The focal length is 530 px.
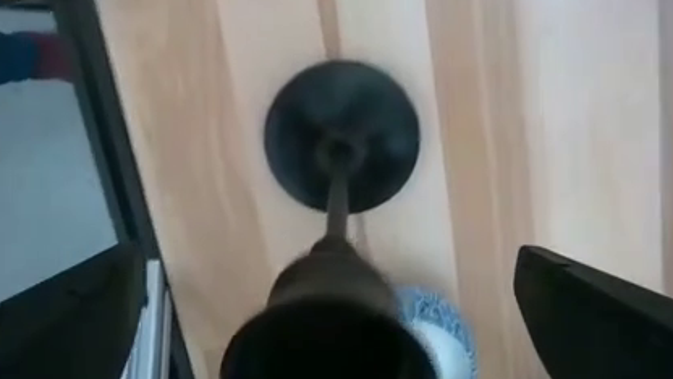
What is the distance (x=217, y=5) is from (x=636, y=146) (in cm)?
19.0

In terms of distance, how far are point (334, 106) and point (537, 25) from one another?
0.294ft

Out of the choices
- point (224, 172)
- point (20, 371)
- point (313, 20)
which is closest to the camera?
point (20, 371)

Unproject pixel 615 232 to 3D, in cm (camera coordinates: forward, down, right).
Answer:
(24.6, 1.9, 12.3)

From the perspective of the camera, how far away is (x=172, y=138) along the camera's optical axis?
9.37 inches

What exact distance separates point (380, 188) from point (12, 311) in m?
0.181

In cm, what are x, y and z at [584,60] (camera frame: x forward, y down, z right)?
(22.6, -5.3, 10.2)

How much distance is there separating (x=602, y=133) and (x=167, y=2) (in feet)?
0.643

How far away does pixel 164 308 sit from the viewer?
0.260m

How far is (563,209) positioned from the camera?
24.3 cm

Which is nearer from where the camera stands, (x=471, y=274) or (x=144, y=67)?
(x=144, y=67)

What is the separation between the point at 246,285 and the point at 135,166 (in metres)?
0.080

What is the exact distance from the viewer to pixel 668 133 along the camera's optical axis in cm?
23.3

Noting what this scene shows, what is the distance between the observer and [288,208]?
0.806ft

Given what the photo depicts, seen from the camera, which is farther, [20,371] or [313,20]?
[313,20]

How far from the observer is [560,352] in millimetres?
97

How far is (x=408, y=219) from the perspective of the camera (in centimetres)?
24.6

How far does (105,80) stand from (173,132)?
0.129 feet

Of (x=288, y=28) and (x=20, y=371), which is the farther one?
(x=288, y=28)

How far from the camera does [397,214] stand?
0.807 feet

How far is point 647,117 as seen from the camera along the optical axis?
0.760ft

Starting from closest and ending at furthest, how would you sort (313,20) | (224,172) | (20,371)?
(20,371), (313,20), (224,172)

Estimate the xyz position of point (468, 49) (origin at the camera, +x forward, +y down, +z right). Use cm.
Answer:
(22.5, -5.9, 5.5)
